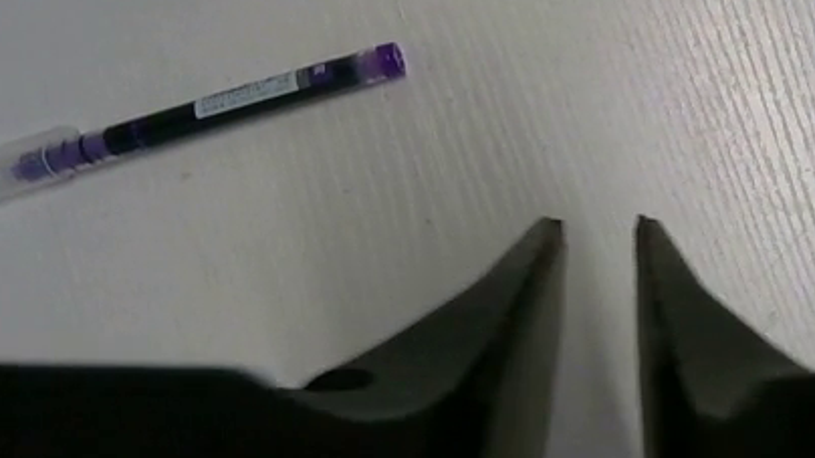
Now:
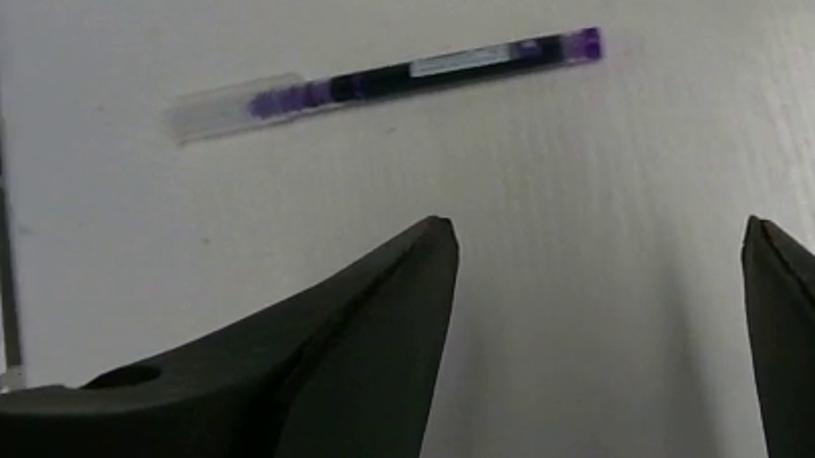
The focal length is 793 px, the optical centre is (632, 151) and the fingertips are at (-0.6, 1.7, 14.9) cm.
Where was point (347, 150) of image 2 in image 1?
[140, 204]
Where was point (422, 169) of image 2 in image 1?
[225, 215]
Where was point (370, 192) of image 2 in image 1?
[172, 247]
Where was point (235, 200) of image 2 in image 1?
[17, 275]
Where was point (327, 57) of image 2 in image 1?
[106, 107]
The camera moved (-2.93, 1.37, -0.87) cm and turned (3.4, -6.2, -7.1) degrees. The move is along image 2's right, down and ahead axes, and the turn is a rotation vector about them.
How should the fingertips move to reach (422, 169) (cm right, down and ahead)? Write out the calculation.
Same point in image 1: (225, 215)
Lens distortion: small
Corrected for the turn = (225, 215) rotated by (-3.4, 6.2, 7.1) degrees = (319, 215)
Parallax in x = 319 - 422 = -103 px
Pixels from centre = 319 - 632 = -313 px
Depth = (focal length * move right - pixels from centre * move ahead) / parallax = (793 * (-2.93) - (-313) * (-0.87)) / (-103) = (-2323.49 - 272.31) / (-103) = -2595.8 / (-103) = 25.2 cm
Right of the camera = (x - centre x) * depth / focal length = (422 - 632) * 25.2 / 793 = -6.7 cm
Down from the camera = (y - centre y) * depth / focal length = (169 - 151) * 25.2 / 793 = 0.6 cm
Offset = (right, down, depth) - fingertips = (-6.7, 0.6, 25.2) - (-0.6, 1.7, 14.9) = (-6.1, -1.1, 10.3) cm
Between the fingers? no
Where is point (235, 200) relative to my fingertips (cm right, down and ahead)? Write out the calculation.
Same point in image 1: (17, 275)
Lens distortion: small
Corrected for the turn = (17, 275) rotated by (-3.4, 6.2, 7.1) degrees = (128, 245)
Parallax in x = 128 - 235 = -107 px
Pixels from centre = 128 - 632 = -504 px
Depth = (focal length * move right - pixels from centre * move ahead) / parallax = (793 * (-2.93) - (-504) * (-0.87)) / (-107) = (-2323.49 - 438.48) / (-107) = -2761.97 / (-107) = 25.8 cm
Right of the camera = (x - centre x) * depth / focal length = (235 - 632) * 25.8 / 793 = -12.9 cm
Down from the camera = (y - centre y) * depth / focal length = (200 - 151) * 25.8 / 793 = 1.6 cm
Offset = (right, down, depth) - fingertips = (-12.9, 1.6, 25.8) - (-0.6, 1.7, 14.9) = (-12.3, -0.1, 10.9) cm
Between the fingers? no
